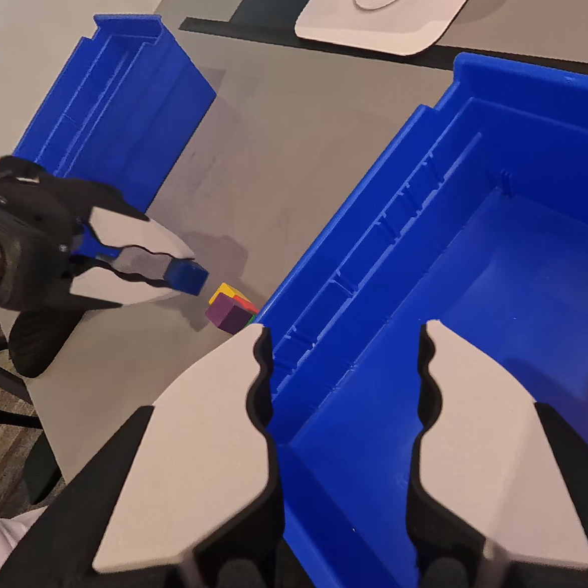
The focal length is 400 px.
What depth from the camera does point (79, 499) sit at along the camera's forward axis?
7.3 cm

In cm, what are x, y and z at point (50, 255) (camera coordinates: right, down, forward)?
(-12.9, -1.7, 24.4)

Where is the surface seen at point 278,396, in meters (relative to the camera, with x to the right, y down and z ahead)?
(-0.009, 0.076, 0.288)

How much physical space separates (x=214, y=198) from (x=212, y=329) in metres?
0.174

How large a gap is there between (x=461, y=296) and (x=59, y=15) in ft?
10.103

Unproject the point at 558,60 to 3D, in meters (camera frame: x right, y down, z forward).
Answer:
(0.209, -0.179, 0.318)

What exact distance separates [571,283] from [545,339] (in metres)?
0.041

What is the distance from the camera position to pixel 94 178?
55.0 cm

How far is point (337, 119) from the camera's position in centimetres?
44.6

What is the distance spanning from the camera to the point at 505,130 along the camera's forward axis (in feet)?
0.816

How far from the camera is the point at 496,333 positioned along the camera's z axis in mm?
257

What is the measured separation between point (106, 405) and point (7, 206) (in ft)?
0.888

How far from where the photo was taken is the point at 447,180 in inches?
10.72

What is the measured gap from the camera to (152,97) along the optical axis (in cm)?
55.8

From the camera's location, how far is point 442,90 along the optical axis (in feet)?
1.237

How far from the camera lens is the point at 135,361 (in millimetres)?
488
